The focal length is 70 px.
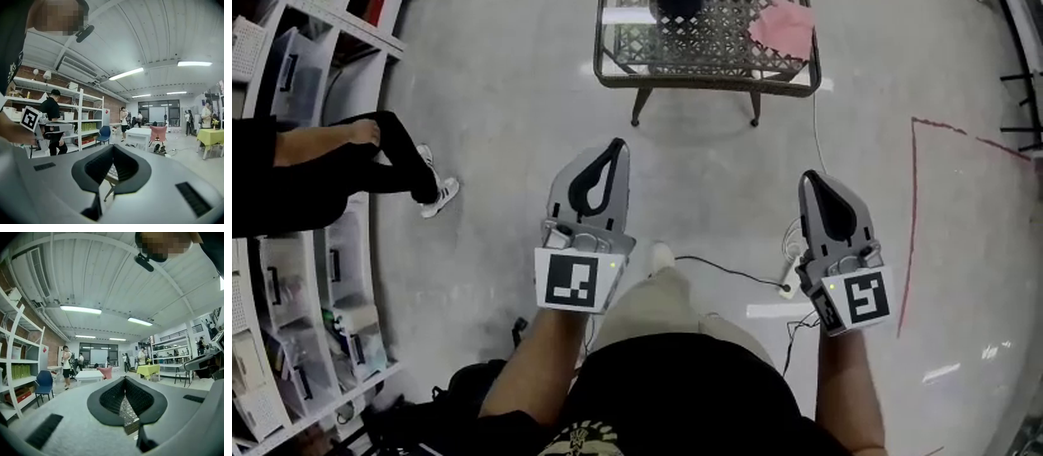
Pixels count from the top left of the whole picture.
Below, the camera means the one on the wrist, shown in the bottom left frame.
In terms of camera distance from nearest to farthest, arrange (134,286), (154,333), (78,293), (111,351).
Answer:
(134,286) → (78,293) → (154,333) → (111,351)

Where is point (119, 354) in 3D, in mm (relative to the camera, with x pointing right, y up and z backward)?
(693, -991, -5989)

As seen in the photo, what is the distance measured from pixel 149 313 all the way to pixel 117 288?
162.6 centimetres

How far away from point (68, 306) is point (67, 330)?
7.812 feet

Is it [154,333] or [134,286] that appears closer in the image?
[134,286]

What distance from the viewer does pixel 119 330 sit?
4086 mm

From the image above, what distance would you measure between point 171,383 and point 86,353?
229.66 inches

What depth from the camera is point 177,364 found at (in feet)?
6.870

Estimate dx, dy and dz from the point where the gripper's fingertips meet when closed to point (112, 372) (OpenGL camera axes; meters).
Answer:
(-0.013, -2.237, -4.943)

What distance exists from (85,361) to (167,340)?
19.299 ft

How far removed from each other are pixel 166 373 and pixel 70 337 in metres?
6.838

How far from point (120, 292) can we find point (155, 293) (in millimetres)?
1025

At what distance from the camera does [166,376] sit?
2.526 metres

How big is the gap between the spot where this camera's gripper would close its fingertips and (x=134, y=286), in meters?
2.019

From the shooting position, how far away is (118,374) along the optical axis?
4272 millimetres

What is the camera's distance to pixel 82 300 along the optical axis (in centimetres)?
185.1

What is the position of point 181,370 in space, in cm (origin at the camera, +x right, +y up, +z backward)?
(258.4, -103.7, -158.1)

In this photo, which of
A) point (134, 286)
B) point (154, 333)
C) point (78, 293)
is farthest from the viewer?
point (154, 333)

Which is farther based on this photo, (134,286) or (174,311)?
(174,311)

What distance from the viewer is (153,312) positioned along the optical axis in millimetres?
2195

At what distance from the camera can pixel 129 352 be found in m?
6.097

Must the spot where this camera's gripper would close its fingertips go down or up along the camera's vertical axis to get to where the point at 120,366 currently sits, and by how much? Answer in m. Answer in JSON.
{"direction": "down", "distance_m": 1.956}

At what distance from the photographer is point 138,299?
1703 millimetres

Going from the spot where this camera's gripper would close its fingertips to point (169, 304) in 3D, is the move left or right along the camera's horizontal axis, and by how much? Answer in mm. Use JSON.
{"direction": "right", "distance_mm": 1968}

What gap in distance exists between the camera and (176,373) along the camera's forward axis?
156.0cm

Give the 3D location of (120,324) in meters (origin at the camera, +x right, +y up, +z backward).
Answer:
(0.457, 1.007, -3.374)

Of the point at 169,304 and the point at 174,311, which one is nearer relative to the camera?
the point at 169,304
